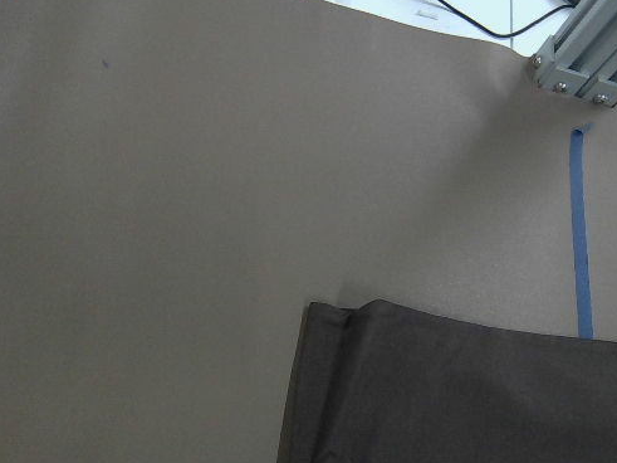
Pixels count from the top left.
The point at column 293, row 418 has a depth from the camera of 297 millimeters.
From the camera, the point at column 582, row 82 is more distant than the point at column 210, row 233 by 79 millimeters.
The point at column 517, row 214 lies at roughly 379 millimeters from the camera.
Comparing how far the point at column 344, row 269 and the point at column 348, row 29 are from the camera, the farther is the point at column 348, row 29.
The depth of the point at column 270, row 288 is 325 millimeters.
